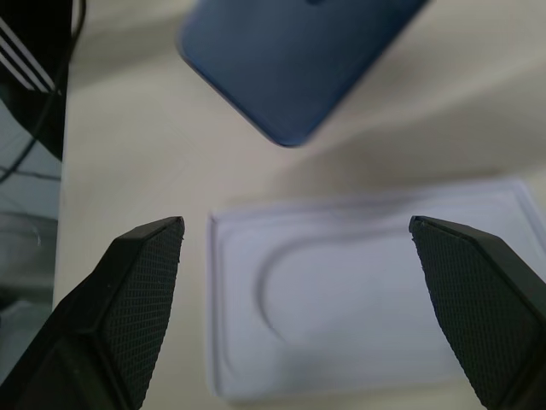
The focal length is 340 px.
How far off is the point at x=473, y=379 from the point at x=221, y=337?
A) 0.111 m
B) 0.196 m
A) 0.111 m
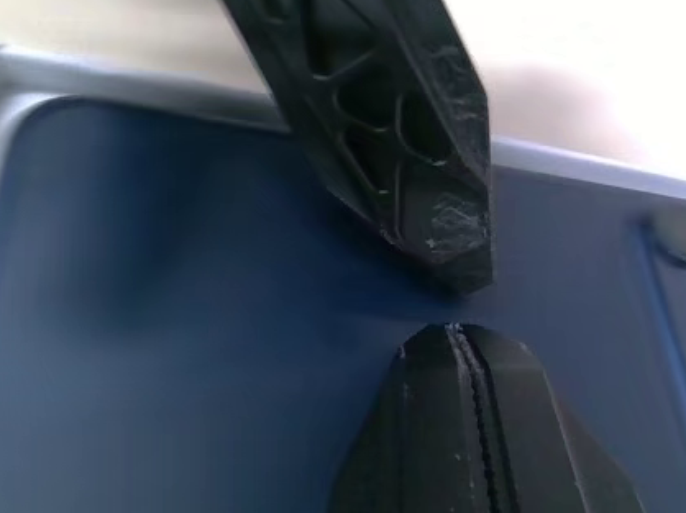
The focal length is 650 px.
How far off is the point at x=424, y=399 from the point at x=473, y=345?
0.014 m
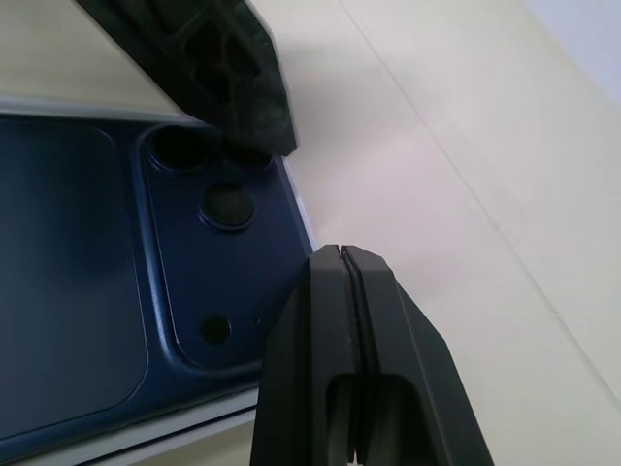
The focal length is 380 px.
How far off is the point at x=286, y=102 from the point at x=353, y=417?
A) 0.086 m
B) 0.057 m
A) 0.086 m
